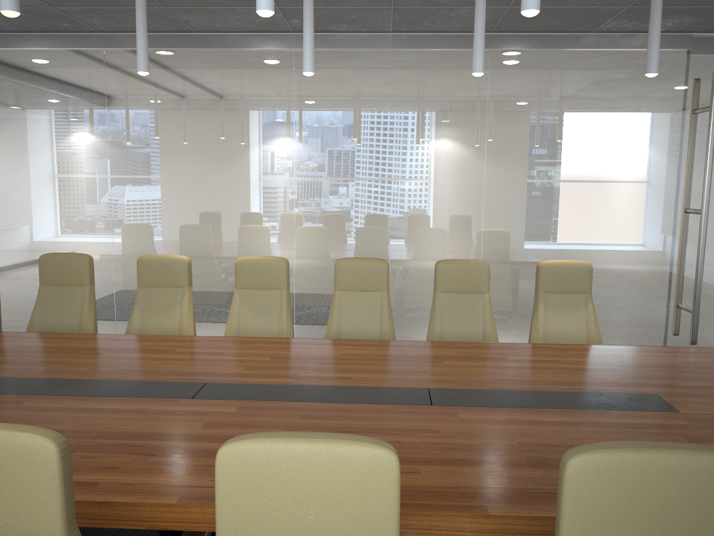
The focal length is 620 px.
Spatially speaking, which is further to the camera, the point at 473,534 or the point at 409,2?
the point at 409,2

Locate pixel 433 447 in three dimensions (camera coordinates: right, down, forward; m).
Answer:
(0.32, 0.75, 2.61)

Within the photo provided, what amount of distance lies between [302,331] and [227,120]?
239 centimetres

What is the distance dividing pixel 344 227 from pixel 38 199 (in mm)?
3351

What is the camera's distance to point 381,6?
535 cm

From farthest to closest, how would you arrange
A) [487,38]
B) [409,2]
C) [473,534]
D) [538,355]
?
[487,38] → [409,2] → [538,355] → [473,534]

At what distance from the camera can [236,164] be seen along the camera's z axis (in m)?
6.56

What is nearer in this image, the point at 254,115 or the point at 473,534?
the point at 473,534

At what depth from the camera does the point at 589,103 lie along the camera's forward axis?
6316 millimetres

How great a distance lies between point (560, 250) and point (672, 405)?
355 cm

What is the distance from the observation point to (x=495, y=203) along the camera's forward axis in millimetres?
6496

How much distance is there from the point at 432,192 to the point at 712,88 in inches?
114

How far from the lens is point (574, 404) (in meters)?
3.13

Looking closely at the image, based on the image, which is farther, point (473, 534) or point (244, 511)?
point (473, 534)

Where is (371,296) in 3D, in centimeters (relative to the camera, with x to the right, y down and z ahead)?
(12, 23, 488)

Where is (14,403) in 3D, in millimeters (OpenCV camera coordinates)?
(-1693, 671, 3060)

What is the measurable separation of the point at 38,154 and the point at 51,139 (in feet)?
0.74

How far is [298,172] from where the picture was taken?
6.54 meters

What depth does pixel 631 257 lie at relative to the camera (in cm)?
651

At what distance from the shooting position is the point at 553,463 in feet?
8.09

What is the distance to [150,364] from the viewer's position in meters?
3.73

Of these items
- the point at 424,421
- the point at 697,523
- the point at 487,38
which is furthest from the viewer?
the point at 487,38

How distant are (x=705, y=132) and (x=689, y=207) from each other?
0.77m
